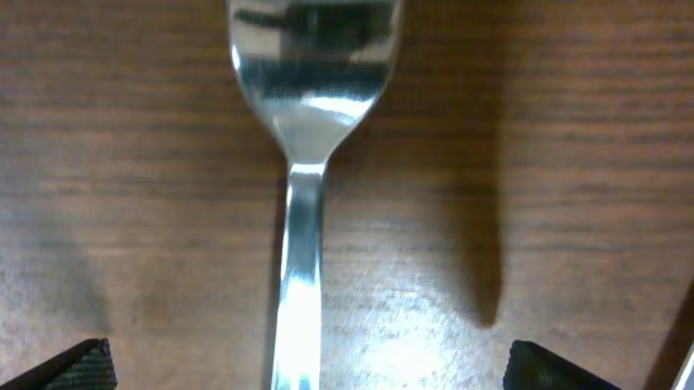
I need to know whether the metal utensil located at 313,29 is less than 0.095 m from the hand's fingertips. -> yes
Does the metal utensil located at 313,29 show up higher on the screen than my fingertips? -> yes
